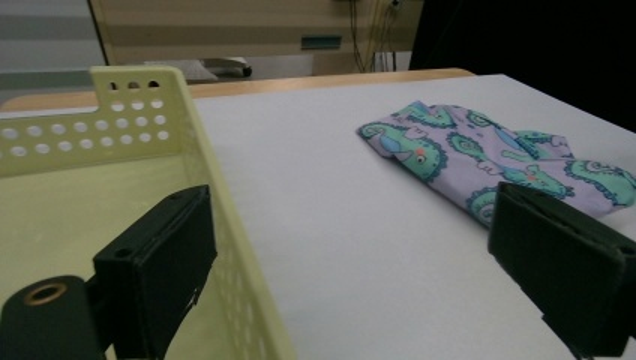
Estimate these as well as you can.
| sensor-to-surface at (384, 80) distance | 24 inches |
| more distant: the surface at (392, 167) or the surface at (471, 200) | The surface at (392, 167) |
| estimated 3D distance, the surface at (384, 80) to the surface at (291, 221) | 17 inches |
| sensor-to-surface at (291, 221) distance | 10 inches |
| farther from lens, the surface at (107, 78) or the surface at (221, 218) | The surface at (107, 78) |
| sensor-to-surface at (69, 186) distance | 10 inches |
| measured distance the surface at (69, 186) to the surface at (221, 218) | 7 inches |
